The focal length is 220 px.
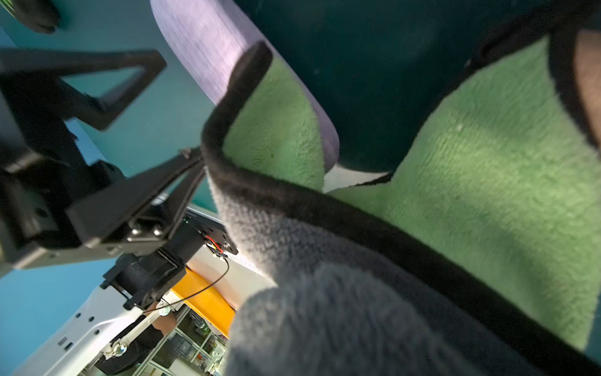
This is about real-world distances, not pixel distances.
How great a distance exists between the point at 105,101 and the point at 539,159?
0.254 m

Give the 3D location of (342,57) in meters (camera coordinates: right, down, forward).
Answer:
(0.025, -0.073, 0.128)

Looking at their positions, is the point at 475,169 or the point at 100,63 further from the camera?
the point at 100,63

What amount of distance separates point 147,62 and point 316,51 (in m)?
0.132

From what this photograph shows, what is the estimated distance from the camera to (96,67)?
148mm

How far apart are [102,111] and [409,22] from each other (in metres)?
0.219

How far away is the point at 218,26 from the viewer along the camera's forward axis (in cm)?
11.7

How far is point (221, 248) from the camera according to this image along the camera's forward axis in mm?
428

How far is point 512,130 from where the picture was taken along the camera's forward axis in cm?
6.4

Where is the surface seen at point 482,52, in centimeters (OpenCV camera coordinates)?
(6.4, -4.5, 7.5)

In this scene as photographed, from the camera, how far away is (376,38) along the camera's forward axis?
0.115m

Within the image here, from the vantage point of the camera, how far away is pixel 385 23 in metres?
0.109

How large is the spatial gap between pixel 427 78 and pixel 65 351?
1.638ft

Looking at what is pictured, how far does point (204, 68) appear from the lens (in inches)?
5.25

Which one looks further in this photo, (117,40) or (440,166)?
(117,40)

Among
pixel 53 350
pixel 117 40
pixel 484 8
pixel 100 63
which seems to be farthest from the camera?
pixel 53 350

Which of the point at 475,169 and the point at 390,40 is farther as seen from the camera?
the point at 390,40

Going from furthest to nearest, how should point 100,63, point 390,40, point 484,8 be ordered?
1. point 100,63
2. point 390,40
3. point 484,8

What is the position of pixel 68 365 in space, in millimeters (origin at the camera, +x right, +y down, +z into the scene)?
(-315, 225, 303)

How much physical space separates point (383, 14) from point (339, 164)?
0.310 feet

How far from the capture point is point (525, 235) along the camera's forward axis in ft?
0.219

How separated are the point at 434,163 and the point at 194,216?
16.12 inches

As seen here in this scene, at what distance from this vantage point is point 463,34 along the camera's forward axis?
0.322 feet
